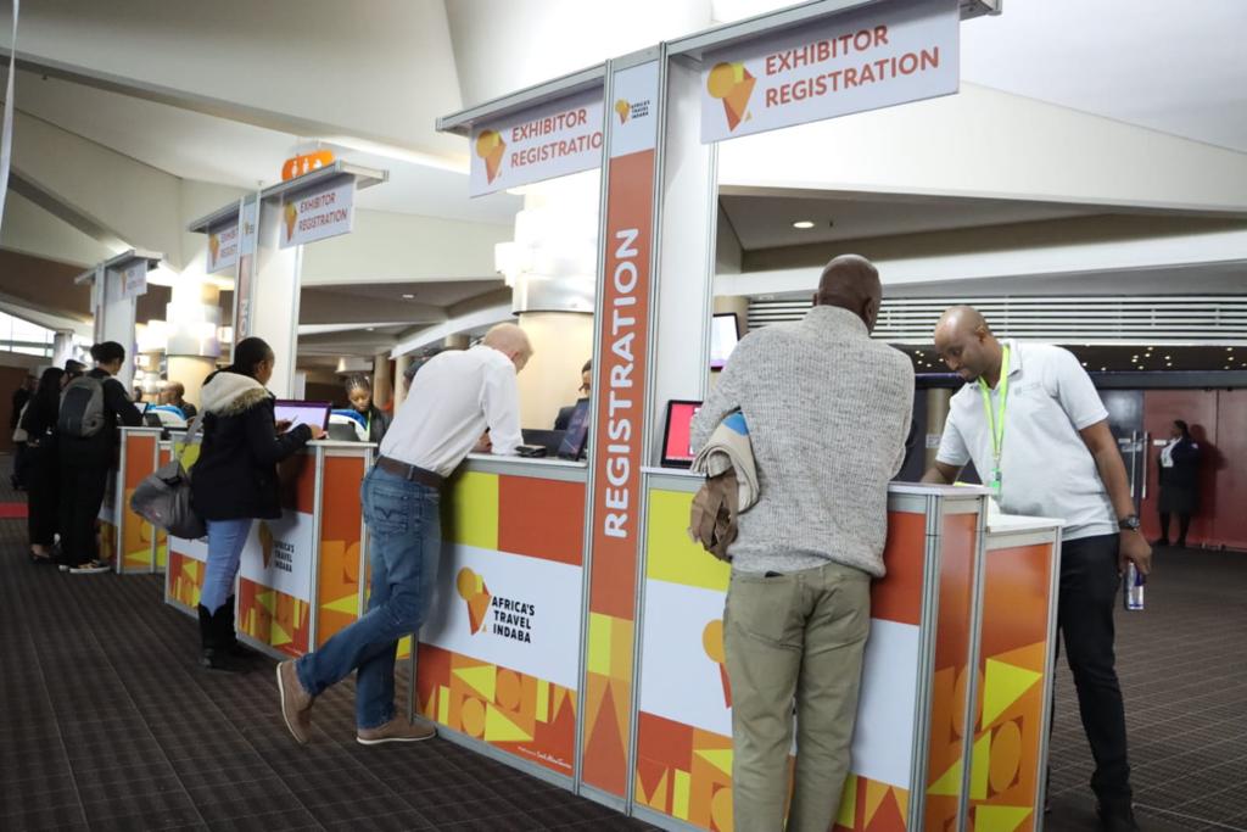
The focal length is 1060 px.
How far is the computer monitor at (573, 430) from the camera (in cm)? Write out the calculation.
Edges: (587, 397), (566, 458)
Physical size ≈ 22.3 cm
Apparent size = sqrt((587 - 566)^2 + (458 - 397)^2) = 65 px
Distance = focal length * physical size / apparent size = 1060 * 22.3 / 65 = 363.7 cm
